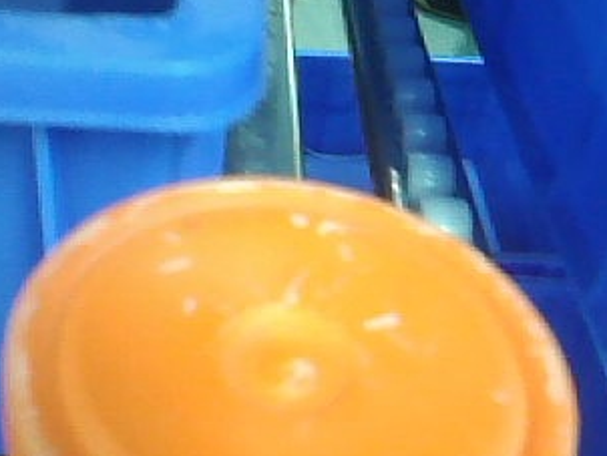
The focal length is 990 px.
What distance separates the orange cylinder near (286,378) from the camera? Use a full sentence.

In camera coordinates, the orange cylinder near (286,378) has a depth of 77 mm.

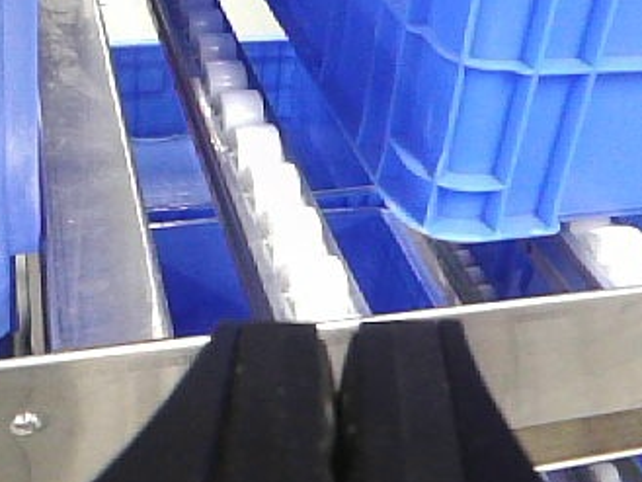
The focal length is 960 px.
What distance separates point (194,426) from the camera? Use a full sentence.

In camera coordinates, point (194,426) has a depth of 92 mm.

